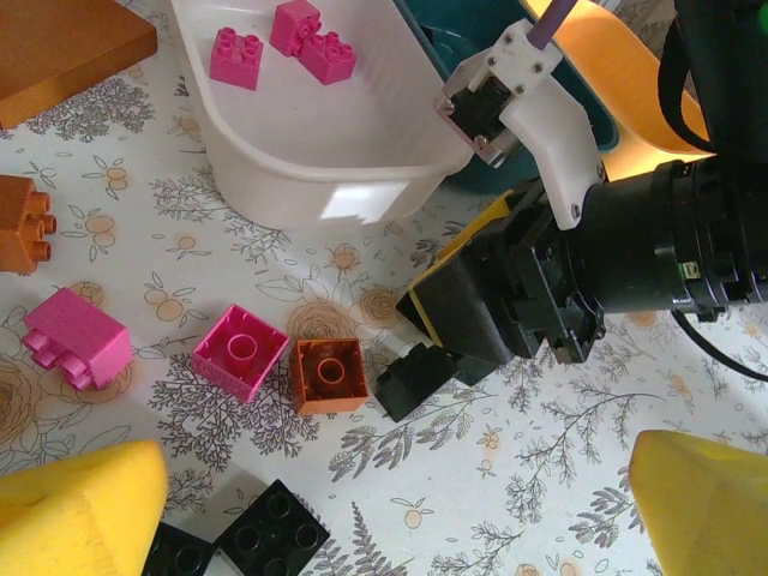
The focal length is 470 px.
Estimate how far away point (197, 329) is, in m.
0.231
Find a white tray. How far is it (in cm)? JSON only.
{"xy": [307, 155], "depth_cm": 32.1}
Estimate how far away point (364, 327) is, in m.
0.268
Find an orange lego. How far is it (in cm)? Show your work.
Position in the image: (25, 219)
Opposite edges: (28, 178), (28, 271)
Size in the image = 271 - 178 = 93 px
True size ~ 4.2 cm
Distance from the camera = focal length * true size / size in the image = 470 * 4.2 / 93 = 21.2 cm
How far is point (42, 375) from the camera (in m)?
0.196
